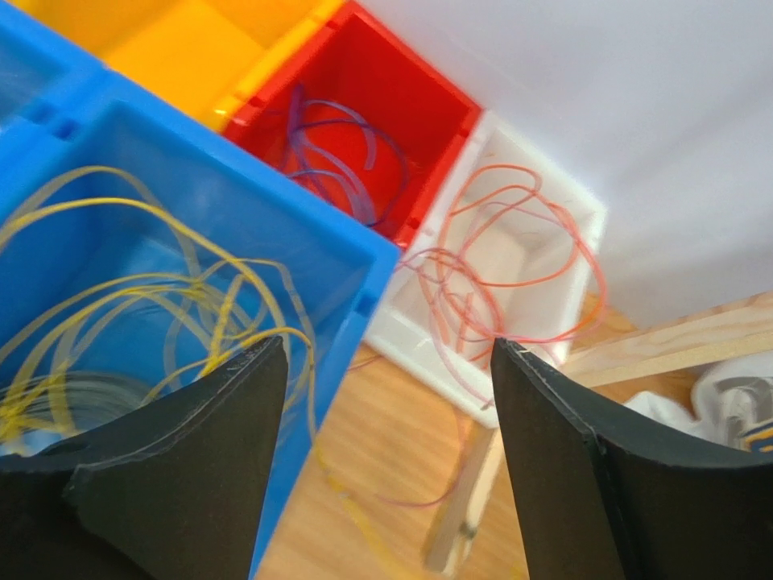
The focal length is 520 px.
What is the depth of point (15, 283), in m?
0.216
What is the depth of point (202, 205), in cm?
25.2
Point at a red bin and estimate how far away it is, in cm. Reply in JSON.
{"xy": [366, 115], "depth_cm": 40.7}
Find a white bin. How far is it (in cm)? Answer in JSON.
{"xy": [512, 260], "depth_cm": 43.0}
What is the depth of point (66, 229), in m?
0.230
